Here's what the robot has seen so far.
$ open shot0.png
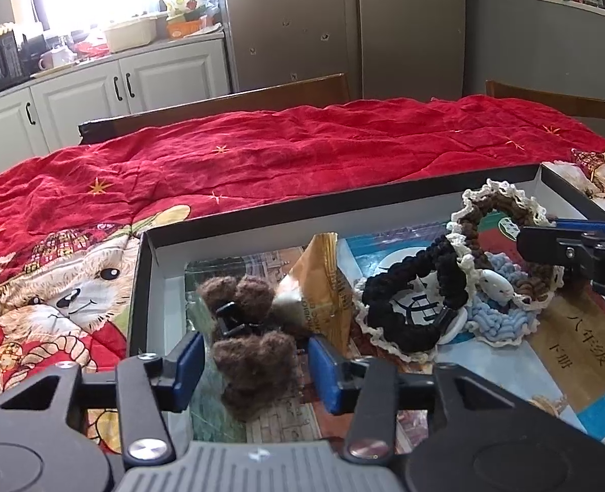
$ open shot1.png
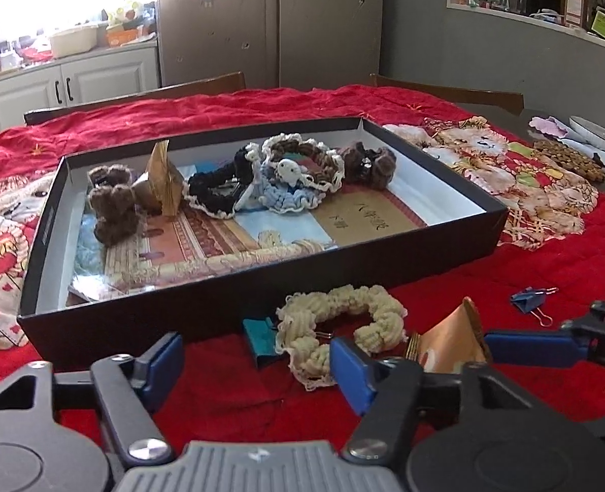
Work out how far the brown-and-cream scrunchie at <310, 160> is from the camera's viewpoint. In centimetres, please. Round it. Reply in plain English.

The brown-and-cream scrunchie at <310, 160> sits about 34 centimeters away.

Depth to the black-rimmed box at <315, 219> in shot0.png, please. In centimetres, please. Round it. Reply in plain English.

Depth: 24 centimeters.

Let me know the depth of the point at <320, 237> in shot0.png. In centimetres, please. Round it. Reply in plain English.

Estimated at 18 centimeters.

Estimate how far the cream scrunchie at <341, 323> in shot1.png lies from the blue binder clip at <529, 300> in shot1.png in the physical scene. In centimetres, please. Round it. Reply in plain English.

Around 13 centimeters.

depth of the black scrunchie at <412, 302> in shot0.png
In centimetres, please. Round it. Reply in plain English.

It's roughly 20 centimeters from the lens.

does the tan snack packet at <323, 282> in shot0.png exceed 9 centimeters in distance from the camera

Yes

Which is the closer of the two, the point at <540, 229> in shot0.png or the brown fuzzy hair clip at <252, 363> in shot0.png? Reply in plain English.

That's the brown fuzzy hair clip at <252, 363> in shot0.png.

